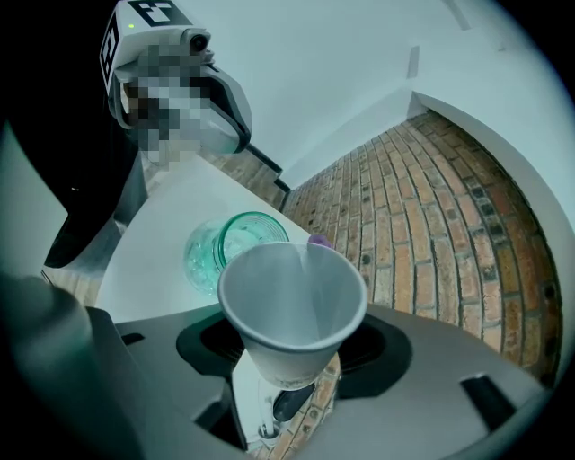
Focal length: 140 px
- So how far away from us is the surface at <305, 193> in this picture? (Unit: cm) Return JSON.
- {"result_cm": 112}
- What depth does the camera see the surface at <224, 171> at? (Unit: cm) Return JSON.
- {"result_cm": 116}
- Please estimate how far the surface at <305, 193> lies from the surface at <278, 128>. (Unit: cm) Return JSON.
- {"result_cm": 66}
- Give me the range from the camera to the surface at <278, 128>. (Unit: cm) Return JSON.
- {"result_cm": 105}
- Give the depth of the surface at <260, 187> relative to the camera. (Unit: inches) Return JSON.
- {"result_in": 54}
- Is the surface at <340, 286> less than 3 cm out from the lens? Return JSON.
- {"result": false}
